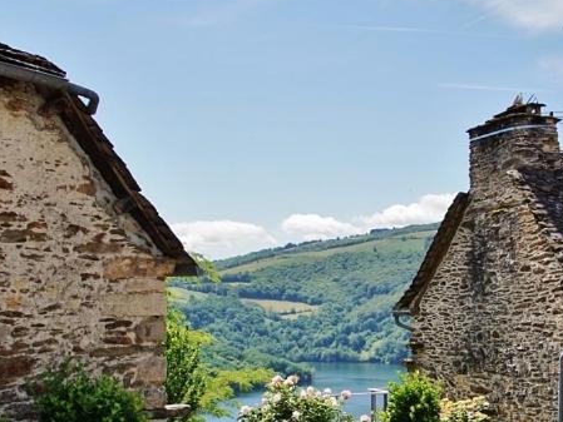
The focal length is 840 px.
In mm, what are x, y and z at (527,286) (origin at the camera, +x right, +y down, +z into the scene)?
(3845, 1177, 12788)

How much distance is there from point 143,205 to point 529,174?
7962 millimetres

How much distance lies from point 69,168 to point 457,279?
9.04 m

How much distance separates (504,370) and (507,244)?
2.05 m

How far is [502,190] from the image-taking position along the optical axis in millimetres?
13563

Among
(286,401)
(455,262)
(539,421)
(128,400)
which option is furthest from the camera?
(455,262)

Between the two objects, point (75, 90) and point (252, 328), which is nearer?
point (75, 90)

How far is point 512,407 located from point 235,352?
32.4m

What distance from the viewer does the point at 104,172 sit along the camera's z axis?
7541mm

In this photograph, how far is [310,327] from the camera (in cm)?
6767

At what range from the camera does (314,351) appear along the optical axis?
60.2m

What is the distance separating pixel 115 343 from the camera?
7.49 metres

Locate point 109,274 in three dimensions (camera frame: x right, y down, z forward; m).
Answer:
(-1.50, 0.57, 7.50)

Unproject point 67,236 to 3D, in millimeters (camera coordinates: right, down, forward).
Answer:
(-1804, 216, 7253)

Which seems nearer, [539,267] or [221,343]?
[539,267]

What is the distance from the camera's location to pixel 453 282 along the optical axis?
14838mm

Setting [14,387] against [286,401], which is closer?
[14,387]

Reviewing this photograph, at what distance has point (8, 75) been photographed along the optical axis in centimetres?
680

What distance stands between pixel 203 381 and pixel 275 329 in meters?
45.6

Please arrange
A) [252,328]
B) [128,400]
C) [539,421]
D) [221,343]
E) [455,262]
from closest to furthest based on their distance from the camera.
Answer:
[128,400] < [539,421] < [455,262] < [221,343] < [252,328]

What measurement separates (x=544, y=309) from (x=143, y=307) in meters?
7.02

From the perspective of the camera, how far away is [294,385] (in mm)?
9895

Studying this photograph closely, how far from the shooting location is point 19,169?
7.00m
